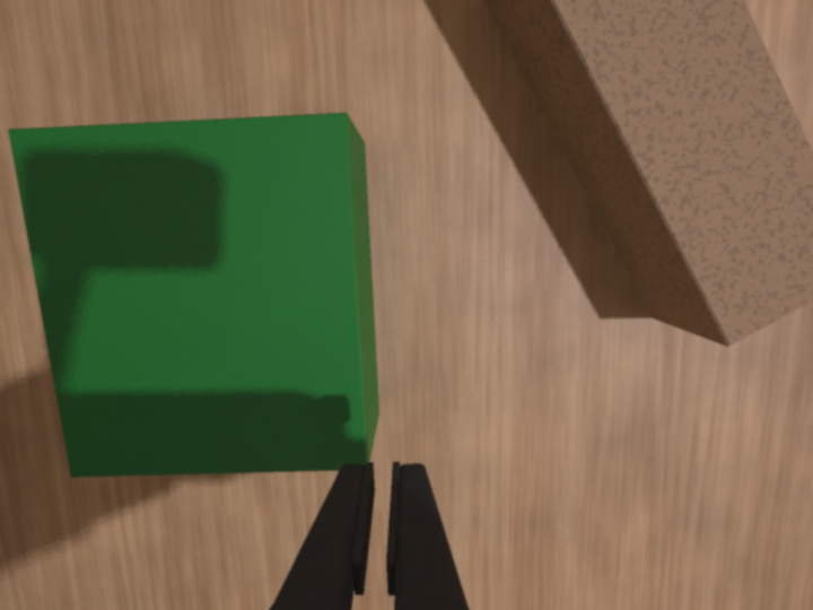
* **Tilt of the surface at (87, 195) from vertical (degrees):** 90
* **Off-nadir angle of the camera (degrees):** 10
